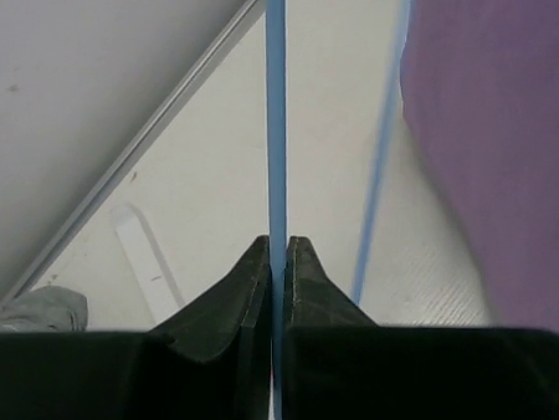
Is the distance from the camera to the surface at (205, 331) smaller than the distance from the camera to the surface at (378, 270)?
Yes.

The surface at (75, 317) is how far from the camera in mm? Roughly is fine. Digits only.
515

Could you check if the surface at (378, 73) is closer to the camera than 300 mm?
No.

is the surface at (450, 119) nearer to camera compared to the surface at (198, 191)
Yes.

